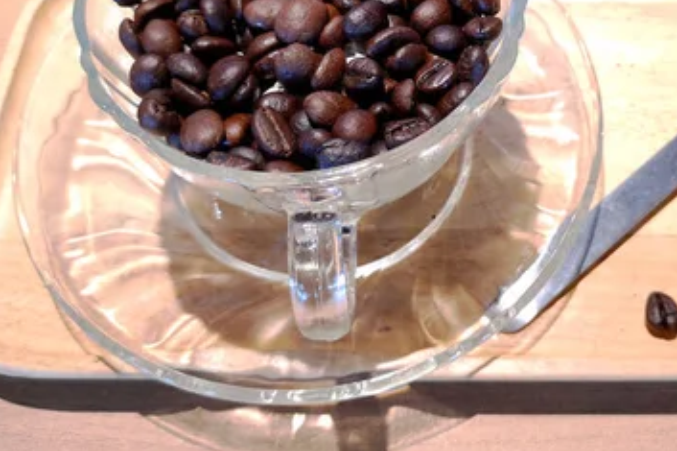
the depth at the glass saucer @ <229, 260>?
324 mm

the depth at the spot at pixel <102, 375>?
305 mm

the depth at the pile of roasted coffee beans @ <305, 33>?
299 mm

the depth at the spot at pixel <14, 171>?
329 mm

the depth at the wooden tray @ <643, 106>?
351 mm

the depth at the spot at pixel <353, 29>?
302 mm

